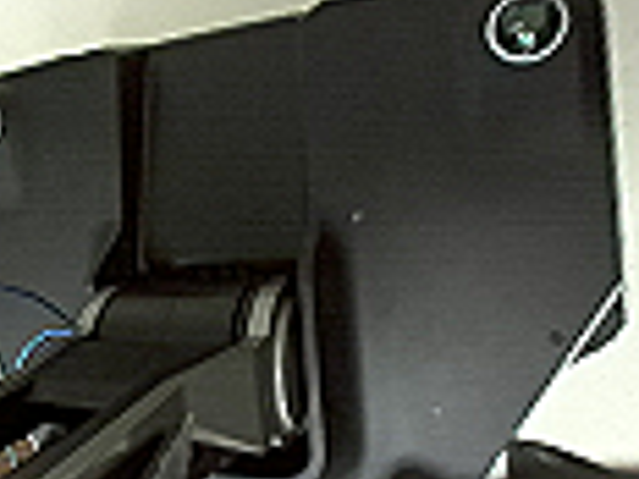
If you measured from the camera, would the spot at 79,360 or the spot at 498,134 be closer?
the spot at 79,360
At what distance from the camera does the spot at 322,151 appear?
42.0 centimeters
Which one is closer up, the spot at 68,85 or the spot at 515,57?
the spot at 515,57
